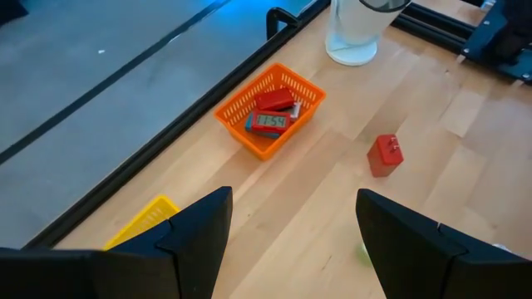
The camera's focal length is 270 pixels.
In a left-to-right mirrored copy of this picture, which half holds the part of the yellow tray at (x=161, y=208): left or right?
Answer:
right
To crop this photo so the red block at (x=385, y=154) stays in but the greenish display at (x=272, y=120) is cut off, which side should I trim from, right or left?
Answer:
left
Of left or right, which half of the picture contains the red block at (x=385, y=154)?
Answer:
right
